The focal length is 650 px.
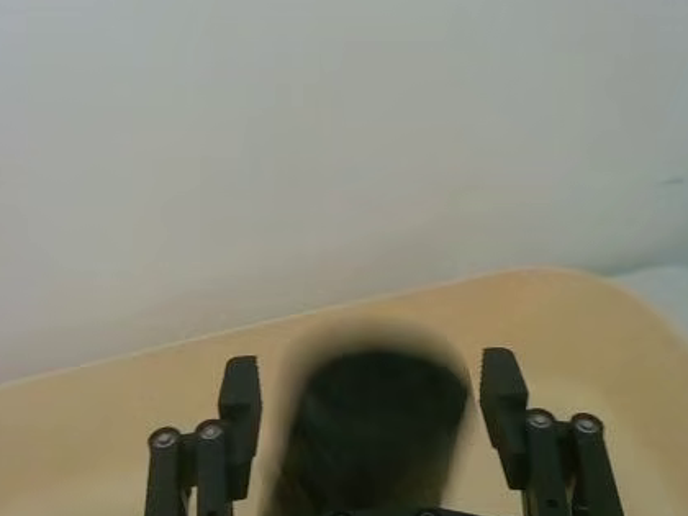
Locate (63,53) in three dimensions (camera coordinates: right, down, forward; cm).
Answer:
(-13.0, -9.5, 29.4)

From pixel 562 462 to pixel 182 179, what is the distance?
0.847 feet

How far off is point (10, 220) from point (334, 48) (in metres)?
0.191

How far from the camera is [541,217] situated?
1.370ft

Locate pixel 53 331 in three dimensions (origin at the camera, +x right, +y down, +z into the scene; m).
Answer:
(-0.171, 0.043, 0.380)

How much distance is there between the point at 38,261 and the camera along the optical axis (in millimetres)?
352

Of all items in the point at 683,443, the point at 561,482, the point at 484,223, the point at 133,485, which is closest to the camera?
the point at 561,482

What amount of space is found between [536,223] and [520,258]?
2.8 cm

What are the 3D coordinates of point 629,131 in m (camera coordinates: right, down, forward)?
(0.174, -0.077, 0.388)

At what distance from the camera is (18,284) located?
0.357 m

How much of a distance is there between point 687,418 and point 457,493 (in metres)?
0.114

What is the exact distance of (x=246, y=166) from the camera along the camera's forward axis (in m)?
0.349

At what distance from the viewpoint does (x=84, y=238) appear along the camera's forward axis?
351 millimetres

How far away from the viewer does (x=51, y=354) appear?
38.9 centimetres

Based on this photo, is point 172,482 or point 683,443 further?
point 683,443

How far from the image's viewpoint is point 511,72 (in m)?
0.347

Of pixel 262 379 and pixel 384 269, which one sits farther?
pixel 384 269

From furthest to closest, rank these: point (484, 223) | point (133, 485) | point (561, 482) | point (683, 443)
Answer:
point (484, 223), point (133, 485), point (683, 443), point (561, 482)

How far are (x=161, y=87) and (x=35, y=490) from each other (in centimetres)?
21.2

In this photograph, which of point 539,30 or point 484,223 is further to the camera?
point 484,223

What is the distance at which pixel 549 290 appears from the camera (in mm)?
333

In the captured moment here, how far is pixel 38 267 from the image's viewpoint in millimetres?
354

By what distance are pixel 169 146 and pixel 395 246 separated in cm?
15.1
